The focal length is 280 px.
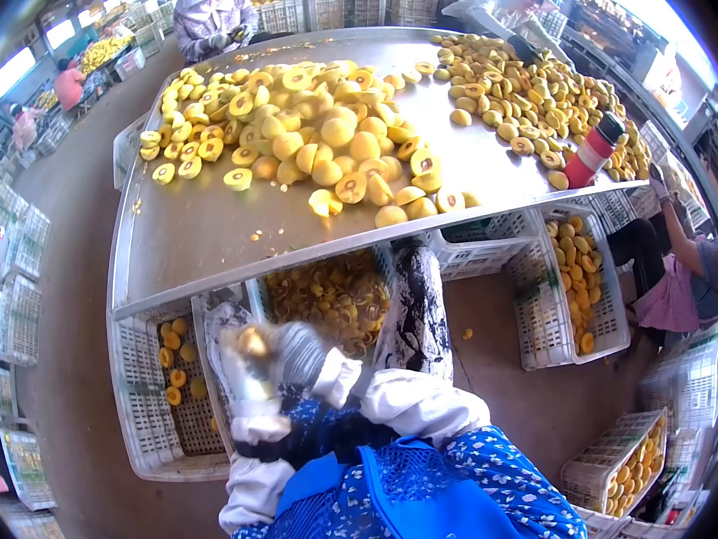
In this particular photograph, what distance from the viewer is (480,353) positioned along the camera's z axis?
0.814m

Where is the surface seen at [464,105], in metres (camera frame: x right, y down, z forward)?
(0.322, -0.497, 0.683)

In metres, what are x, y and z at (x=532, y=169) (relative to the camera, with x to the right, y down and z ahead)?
(0.491, -0.284, 0.628)

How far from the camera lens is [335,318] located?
0.677 m

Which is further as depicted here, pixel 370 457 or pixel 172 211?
pixel 172 211

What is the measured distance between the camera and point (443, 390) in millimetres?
325

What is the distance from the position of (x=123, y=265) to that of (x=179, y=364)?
45.0 centimetres

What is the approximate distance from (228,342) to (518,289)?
0.911 meters

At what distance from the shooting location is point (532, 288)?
76.5 centimetres

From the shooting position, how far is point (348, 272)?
2.462 feet

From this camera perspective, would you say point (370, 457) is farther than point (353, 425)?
No

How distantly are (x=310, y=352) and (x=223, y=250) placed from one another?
0.294m

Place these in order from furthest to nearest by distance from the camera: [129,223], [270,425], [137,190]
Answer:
[137,190], [129,223], [270,425]

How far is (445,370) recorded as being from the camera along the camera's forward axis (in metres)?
0.442

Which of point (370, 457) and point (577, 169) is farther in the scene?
point (577, 169)

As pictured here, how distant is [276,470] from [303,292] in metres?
0.501

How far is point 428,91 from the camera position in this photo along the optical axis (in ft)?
2.528

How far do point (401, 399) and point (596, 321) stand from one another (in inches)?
36.61

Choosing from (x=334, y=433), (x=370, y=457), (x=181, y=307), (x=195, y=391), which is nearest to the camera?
(x=370, y=457)

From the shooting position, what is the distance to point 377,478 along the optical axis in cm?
19.2

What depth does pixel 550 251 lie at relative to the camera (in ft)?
2.177

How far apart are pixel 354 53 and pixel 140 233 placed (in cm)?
98.4

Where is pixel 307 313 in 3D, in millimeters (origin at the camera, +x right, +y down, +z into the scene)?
(-137, 116, 719)
